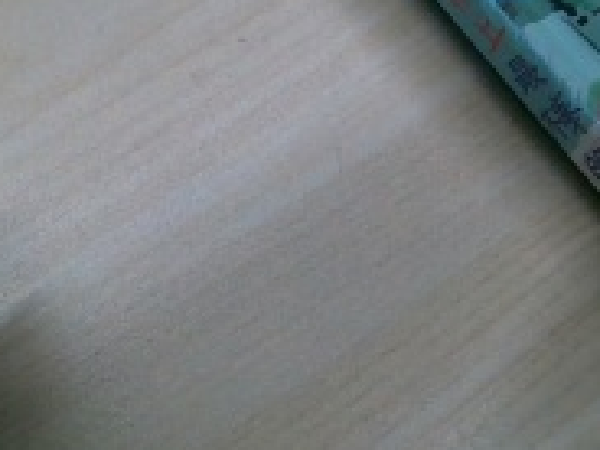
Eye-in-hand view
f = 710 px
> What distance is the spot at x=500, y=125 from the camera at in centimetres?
11.4cm
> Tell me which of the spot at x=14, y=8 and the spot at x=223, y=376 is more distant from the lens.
the spot at x=14, y=8
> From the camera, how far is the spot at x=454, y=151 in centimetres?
11.2cm
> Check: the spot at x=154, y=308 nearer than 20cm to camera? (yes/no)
yes
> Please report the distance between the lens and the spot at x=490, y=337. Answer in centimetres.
10.0cm
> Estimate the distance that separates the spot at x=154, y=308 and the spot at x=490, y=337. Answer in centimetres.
4.7cm
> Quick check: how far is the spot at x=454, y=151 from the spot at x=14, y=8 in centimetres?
7.9cm
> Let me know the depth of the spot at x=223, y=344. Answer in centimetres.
9.7cm
